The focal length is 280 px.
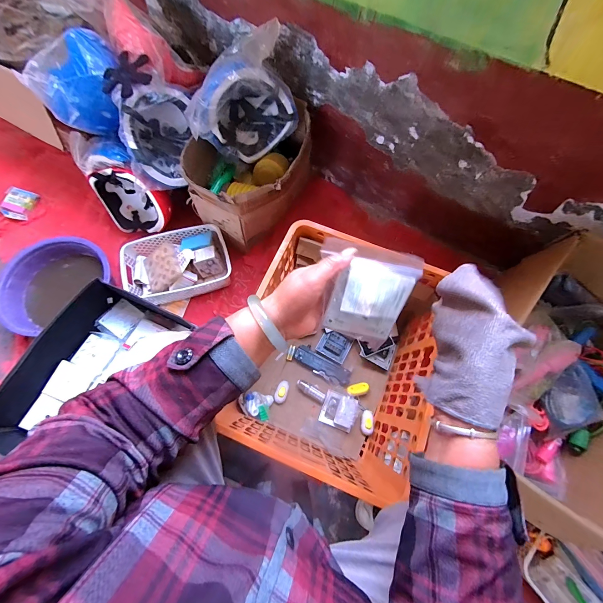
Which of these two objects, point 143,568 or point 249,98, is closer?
point 143,568

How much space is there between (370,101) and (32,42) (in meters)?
0.913

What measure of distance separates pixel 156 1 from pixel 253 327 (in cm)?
101.4

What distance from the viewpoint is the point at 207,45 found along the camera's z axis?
0.808 meters

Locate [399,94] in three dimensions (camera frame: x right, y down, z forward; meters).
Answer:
(0.223, -0.472, 0.639)

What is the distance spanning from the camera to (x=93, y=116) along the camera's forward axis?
2.344ft

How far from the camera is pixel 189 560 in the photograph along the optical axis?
21.1 cm

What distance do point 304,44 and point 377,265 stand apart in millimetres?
666

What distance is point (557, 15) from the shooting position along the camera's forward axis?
1.438 feet

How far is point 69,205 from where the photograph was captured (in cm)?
100.4

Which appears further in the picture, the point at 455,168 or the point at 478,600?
the point at 455,168

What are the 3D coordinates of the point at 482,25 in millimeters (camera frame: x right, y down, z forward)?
(317, -484, 491)

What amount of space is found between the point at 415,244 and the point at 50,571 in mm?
1088

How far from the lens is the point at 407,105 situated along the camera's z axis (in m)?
0.648

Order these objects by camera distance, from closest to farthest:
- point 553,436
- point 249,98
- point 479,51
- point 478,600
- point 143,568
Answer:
point 143,568 → point 478,600 → point 479,51 → point 553,436 → point 249,98

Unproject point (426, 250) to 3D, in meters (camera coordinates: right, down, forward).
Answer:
(0.451, -0.185, 1.012)

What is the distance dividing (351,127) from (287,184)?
253mm

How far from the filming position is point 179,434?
28.6 cm

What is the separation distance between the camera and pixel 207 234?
2.869ft

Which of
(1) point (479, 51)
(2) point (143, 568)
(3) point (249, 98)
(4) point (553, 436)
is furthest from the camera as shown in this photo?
(3) point (249, 98)

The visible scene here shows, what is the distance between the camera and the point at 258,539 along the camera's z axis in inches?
9.89

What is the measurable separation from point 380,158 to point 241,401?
0.780 meters
